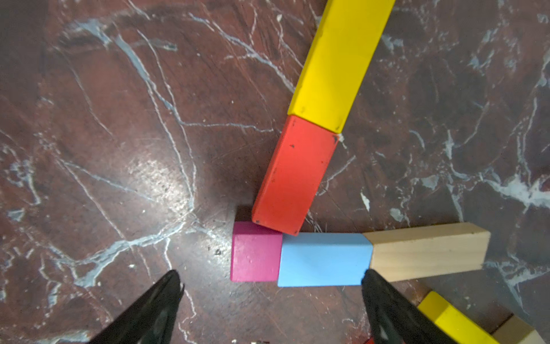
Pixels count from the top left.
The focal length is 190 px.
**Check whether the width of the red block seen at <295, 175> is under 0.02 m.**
no

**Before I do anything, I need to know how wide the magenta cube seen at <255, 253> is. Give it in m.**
0.029 m wide.

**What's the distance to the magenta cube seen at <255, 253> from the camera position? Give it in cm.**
11.5 cm.

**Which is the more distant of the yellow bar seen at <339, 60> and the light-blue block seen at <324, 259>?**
The light-blue block is the farther one.

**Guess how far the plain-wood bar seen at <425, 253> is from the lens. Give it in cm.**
Its depth is about 13.2 cm.

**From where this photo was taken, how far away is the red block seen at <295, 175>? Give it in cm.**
Approximately 10.8 cm.

